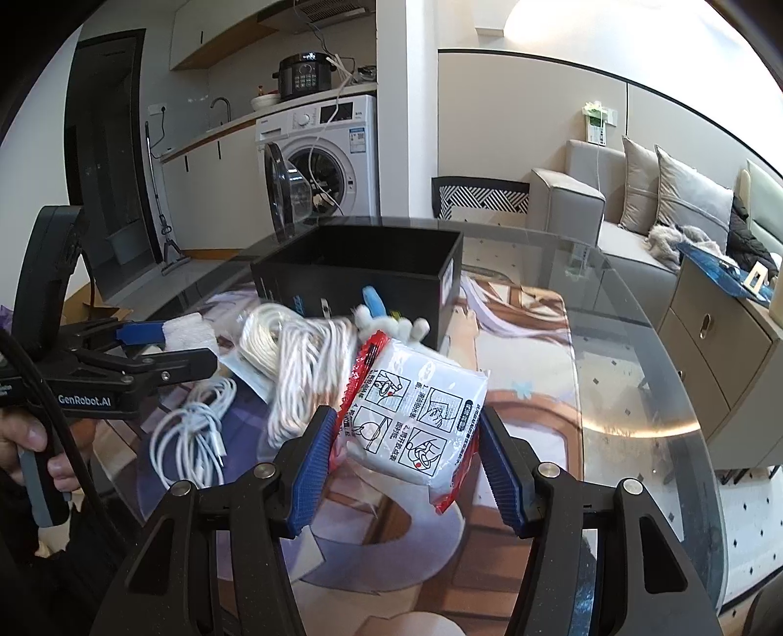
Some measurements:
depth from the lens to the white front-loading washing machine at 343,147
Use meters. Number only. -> 1.025
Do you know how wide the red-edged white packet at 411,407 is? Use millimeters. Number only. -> 54
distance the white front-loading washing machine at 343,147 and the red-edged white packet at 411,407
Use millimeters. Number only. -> 1249
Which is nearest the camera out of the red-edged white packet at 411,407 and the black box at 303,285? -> red-edged white packet
